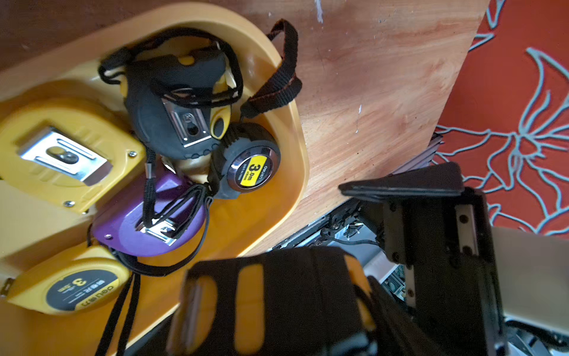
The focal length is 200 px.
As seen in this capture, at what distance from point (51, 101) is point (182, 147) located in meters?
0.07

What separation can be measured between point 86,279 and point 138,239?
0.154 feet

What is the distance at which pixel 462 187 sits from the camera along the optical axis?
138 mm

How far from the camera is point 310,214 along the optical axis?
353 mm

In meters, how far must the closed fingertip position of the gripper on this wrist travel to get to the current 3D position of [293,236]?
0.27

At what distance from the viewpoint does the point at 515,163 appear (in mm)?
481

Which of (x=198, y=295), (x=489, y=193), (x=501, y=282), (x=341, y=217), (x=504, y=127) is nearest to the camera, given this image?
(x=198, y=295)

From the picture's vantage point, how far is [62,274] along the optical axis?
0.464ft

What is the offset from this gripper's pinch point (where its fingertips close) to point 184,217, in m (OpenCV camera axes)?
(-0.084, -0.016, 0.070)

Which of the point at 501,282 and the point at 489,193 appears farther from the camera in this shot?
the point at 489,193

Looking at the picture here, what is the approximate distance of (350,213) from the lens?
431mm

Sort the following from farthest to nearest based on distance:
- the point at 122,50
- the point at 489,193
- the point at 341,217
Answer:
1. the point at 489,193
2. the point at 341,217
3. the point at 122,50

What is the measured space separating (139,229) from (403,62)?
36.4 cm

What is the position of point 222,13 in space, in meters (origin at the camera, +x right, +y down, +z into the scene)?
(-0.028, -0.066, 0.088)

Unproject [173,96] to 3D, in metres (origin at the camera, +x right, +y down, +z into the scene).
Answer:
(-0.066, -0.043, 0.117)

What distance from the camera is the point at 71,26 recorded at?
107 mm

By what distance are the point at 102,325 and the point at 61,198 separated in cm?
10.8

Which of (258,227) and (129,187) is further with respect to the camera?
(258,227)

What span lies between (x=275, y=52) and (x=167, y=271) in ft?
0.62

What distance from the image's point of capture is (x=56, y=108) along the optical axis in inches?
4.11

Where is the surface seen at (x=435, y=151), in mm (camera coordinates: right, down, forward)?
(443, -61, 590)

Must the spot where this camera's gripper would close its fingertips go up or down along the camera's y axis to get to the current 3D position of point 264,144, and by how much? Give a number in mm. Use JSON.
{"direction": "up", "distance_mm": 73}

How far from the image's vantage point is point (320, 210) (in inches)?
14.41

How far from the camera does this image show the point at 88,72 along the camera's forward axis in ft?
0.39

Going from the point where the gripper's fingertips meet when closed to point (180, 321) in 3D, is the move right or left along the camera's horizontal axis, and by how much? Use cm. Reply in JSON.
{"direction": "left", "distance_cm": 3.0}

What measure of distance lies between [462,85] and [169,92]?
0.63m

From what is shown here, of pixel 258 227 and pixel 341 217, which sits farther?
pixel 341 217
